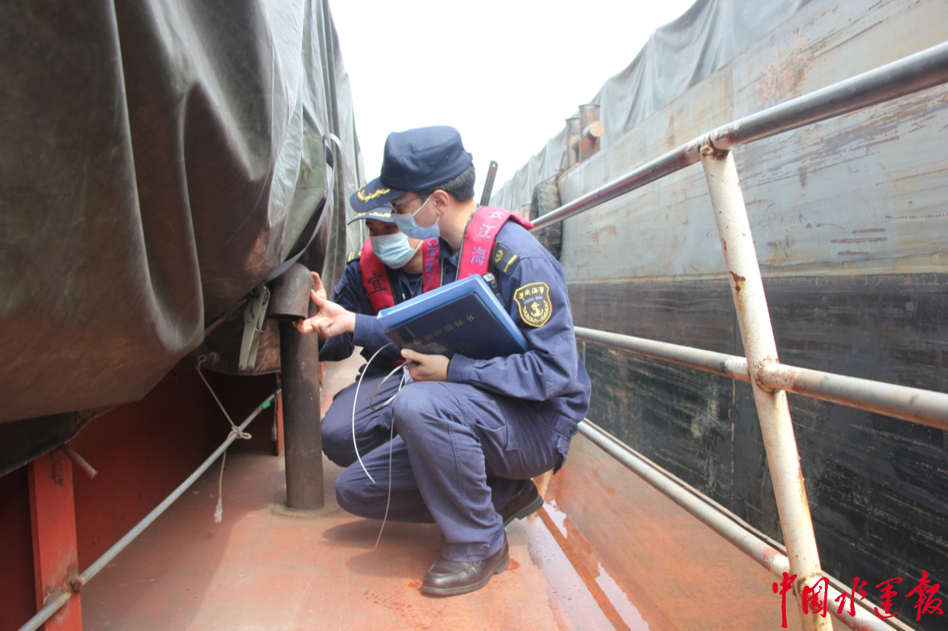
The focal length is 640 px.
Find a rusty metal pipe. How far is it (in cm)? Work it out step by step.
Pixel: (758, 359)
Endpoints: (709, 143), (819, 628)
Size in pixels = √((819 − 709)² + (628 − 143)²) = 497 px
Actual size ≈ 94.7 cm
Distance = focal length × actual size / size in pixels = 640 × 94.7 / 497 = 121.9 cm
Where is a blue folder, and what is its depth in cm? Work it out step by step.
Pixel: (454, 323)
Endpoints: (378, 317), (518, 329)
Size in pixels = √((518 − 378)² + (329 − 317)²) = 141 px
Actual size ≈ 35.4 cm
Distance = focal length × actual size / size in pixels = 640 × 35.4 / 141 = 160.7 cm
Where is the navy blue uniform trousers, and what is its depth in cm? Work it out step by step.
Pixel: (452, 463)
Endpoints: (341, 503), (549, 429)
Size in pixels = √((549 − 341)² + (503 − 429)²) = 221 px
Actual size ≈ 57.6 cm
Distance = focal length × actual size / size in pixels = 640 × 57.6 / 221 = 166.8 cm
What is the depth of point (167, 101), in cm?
88.1
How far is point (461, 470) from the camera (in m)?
1.622
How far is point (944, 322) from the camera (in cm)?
224.7
